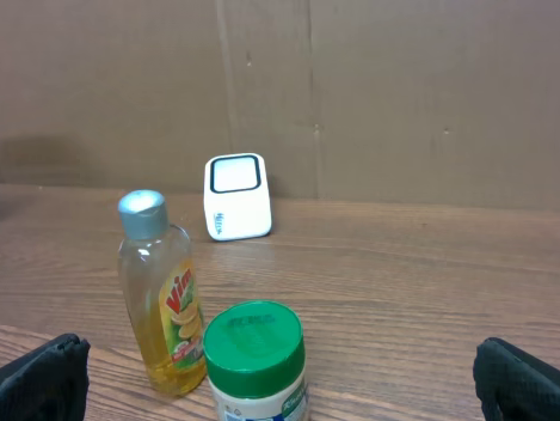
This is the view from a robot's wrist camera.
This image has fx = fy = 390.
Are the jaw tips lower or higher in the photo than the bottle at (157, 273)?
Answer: lower
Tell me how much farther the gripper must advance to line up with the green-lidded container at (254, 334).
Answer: 12.4 cm
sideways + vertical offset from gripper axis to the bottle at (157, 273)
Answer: left: 9.4 cm / down: 8.0 cm
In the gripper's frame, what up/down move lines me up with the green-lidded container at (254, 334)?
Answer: down: 10.4 cm
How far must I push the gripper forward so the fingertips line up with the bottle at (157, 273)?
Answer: 15.7 cm
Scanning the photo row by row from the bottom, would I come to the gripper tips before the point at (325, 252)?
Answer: yes
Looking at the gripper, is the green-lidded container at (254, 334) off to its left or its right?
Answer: left
